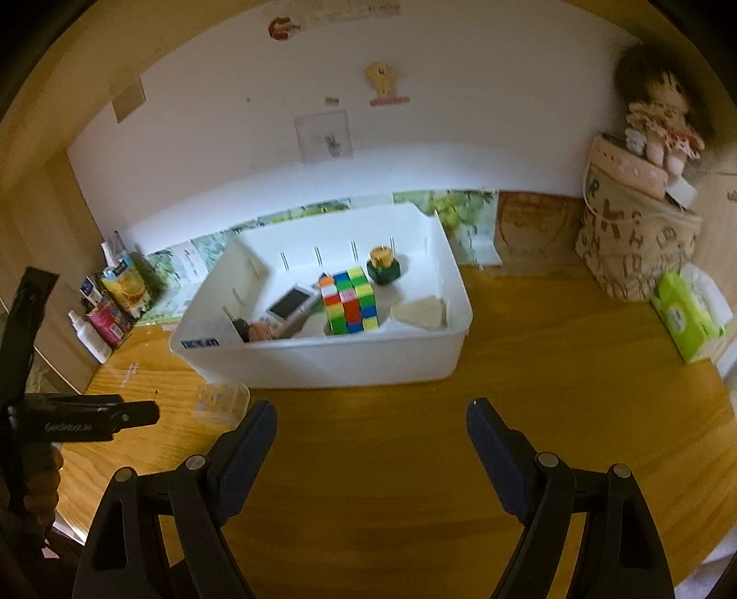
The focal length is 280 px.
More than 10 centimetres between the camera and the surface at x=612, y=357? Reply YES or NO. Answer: YES
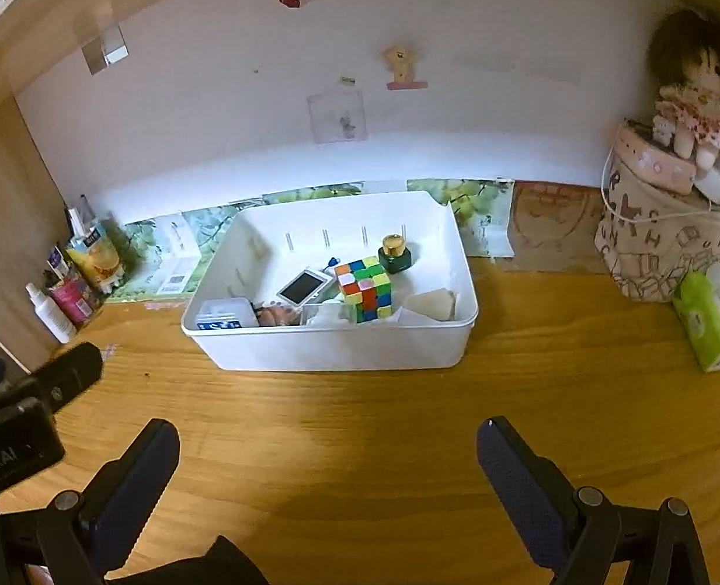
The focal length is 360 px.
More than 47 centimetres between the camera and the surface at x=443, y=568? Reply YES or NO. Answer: NO
